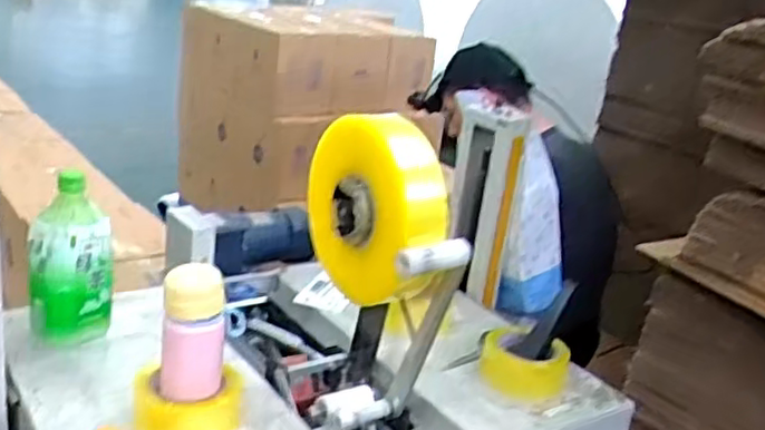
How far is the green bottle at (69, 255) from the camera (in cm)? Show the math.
Endpoints: (71, 168), (69, 342)
Actual span ≈ 21.1 cm
Span in pixels = sqrt((71 - 69)^2 + (342 - 168)^2) = 174 px
Focal length ≈ 770 px
Depth = focal length * actual span / span in pixels = 770 * 21.1 / 174 = 93.4 cm
